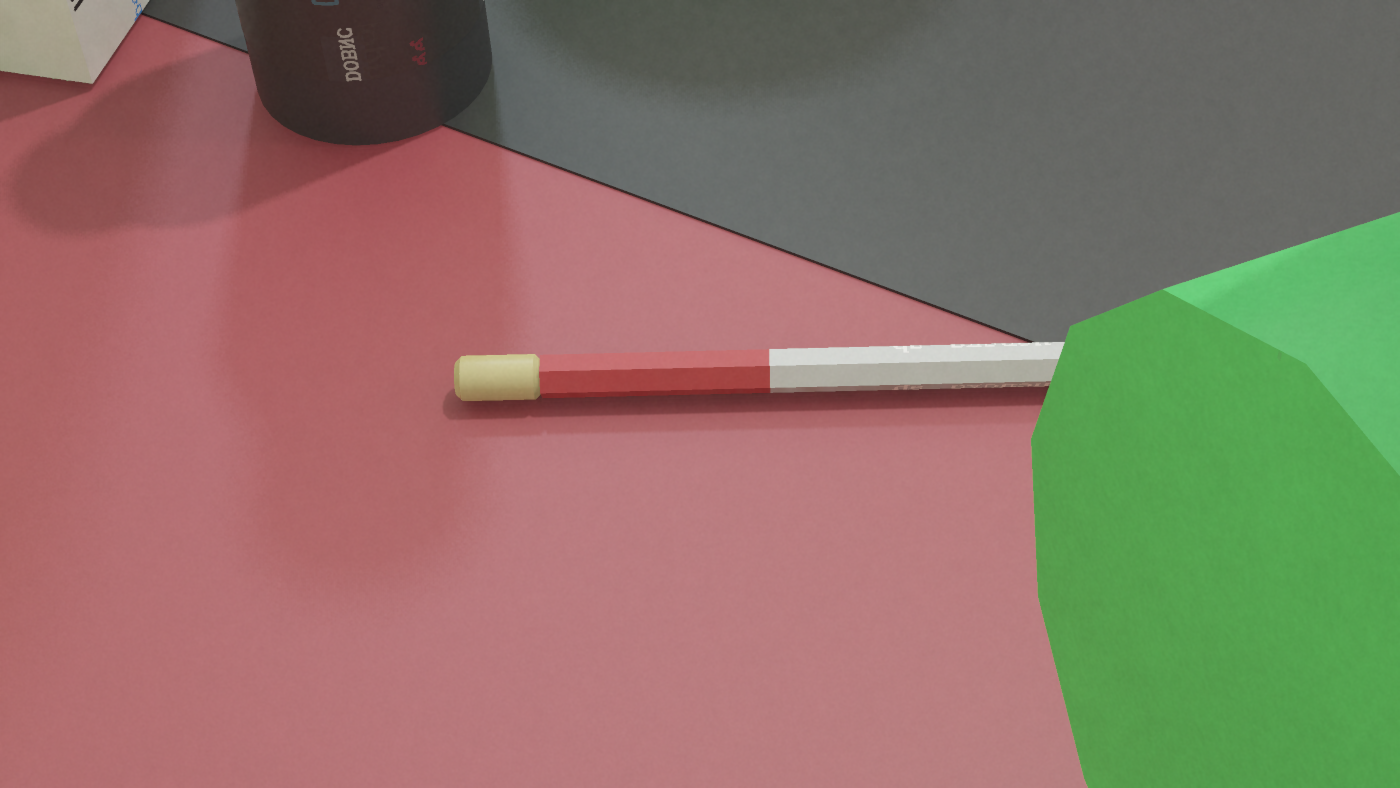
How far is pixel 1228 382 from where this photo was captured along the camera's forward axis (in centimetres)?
15.1

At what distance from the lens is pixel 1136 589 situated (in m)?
0.18

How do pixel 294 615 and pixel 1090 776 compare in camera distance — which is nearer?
pixel 1090 776

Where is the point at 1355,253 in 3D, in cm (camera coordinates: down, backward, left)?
(-1.0, -15.6, -4.7)

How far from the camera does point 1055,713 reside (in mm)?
307

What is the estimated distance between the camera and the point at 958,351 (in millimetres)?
345

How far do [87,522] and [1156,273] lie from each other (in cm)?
18.0

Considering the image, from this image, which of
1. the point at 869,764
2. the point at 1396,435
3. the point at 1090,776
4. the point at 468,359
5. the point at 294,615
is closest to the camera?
the point at 1396,435

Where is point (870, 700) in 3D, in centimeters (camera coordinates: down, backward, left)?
(4.4, -31.0, -2.4)

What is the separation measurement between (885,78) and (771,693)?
13.9 cm

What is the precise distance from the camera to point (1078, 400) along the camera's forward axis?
0.18 metres

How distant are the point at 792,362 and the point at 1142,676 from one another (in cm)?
16.6

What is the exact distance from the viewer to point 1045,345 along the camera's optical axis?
1.132 ft

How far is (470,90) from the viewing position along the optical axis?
0.40 meters

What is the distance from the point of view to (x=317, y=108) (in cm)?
39.0

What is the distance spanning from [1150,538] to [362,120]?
0.808 feet

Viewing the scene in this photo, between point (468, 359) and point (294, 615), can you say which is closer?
point (294, 615)

